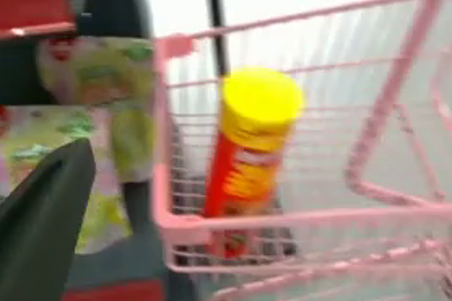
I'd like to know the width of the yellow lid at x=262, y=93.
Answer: 6.5 centimeters
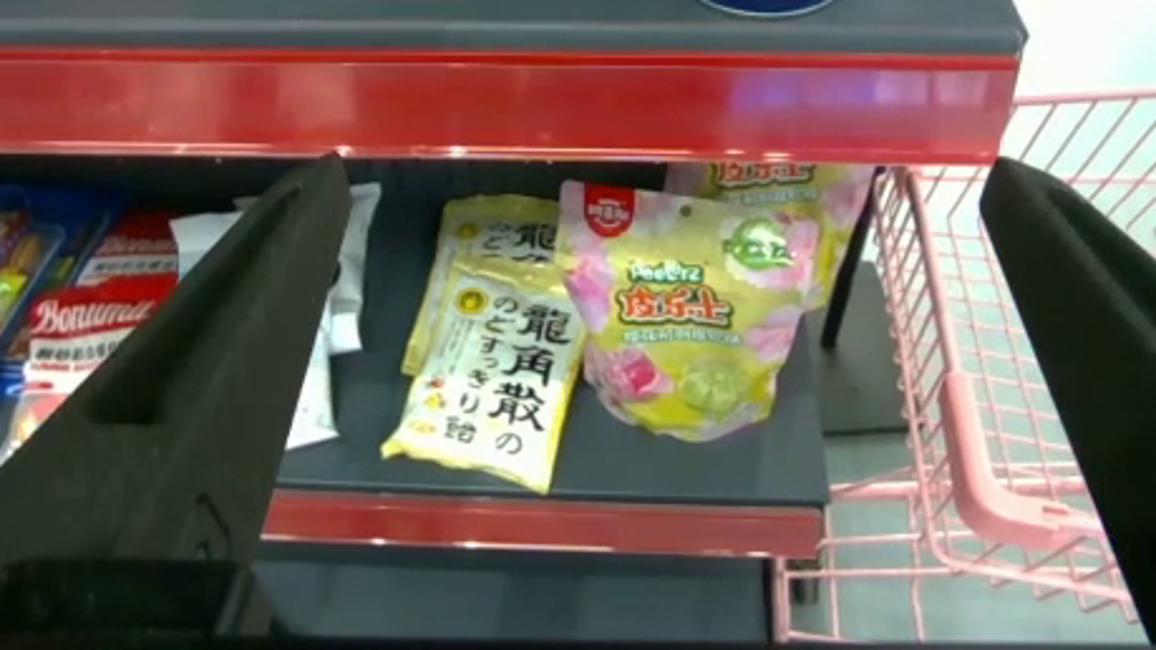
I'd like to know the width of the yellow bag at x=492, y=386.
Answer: 12.2 centimeters
